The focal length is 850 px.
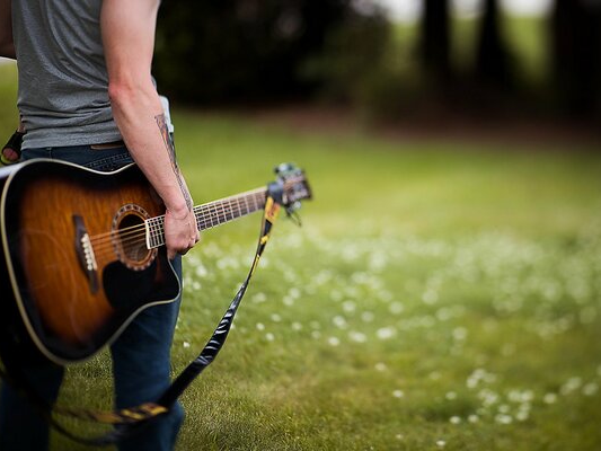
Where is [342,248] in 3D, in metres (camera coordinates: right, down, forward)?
(0.34, 0.19, 6.98)

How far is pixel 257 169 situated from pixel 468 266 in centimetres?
210

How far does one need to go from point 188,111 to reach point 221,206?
605 cm

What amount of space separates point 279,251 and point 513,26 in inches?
584

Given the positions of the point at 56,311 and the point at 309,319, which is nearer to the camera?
the point at 56,311

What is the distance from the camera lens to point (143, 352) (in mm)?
2773

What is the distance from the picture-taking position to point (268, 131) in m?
11.7

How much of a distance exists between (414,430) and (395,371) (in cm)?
81

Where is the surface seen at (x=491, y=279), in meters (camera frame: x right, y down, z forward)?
(1.69, 0.48, 7.52)

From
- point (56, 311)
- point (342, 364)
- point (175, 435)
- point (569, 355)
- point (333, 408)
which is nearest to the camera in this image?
point (56, 311)

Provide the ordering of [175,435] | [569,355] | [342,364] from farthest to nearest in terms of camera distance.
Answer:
1. [569,355]
2. [342,364]
3. [175,435]

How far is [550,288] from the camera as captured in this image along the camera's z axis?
7.53 metres

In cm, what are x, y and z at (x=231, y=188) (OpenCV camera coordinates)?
(-45, -24, 562)

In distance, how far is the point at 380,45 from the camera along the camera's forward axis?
46.9 feet

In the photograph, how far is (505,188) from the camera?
10.8m

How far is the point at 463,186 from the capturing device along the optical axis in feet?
35.0

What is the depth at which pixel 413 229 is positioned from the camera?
338 inches

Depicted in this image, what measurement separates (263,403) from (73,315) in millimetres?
1171

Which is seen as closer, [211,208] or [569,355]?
[211,208]

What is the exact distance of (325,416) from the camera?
376cm

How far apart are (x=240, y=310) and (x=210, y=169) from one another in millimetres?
2070

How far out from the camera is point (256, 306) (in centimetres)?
400

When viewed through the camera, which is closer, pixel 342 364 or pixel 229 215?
pixel 229 215
